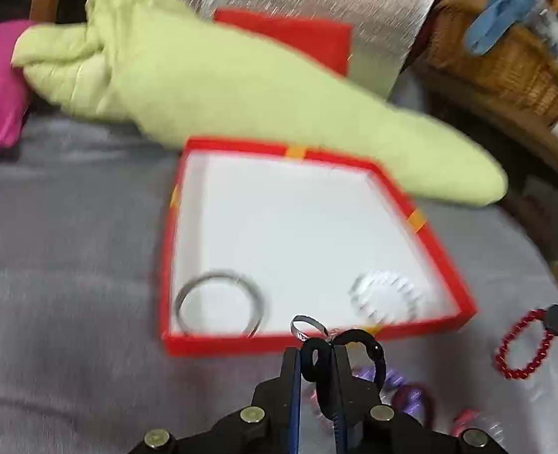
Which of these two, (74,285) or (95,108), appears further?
(95,108)

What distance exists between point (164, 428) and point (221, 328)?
82 millimetres

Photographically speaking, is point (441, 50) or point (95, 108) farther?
point (441, 50)

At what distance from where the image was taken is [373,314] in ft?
0.784

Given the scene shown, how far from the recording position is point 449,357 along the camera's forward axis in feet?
0.726

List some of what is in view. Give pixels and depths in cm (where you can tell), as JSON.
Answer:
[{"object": "silver bangle", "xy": [219, 304]}, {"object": "silver ring", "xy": [307, 325]}, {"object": "wicker basket", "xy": [501, 63], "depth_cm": 53.6}, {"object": "red box", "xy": [261, 343], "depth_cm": 18.6}, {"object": "white pearl bracelet", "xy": [386, 296]}, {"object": "lime-green pillow", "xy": [261, 84], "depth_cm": 35.5}]

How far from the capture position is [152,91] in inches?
12.48

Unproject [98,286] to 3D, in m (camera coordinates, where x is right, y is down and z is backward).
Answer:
(-0.142, 0.040, -0.206)

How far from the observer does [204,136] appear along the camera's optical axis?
364 mm

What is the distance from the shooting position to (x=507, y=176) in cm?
82.2

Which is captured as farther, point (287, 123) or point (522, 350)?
point (287, 123)

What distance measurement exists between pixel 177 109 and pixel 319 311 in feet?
0.924

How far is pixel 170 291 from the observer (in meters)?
0.213

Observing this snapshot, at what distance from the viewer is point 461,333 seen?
248mm

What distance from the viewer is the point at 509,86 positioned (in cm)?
54.9

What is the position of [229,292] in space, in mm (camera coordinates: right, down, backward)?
(-38, 49, -229)

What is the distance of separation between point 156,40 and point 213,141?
16.2cm

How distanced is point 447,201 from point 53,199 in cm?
59.4
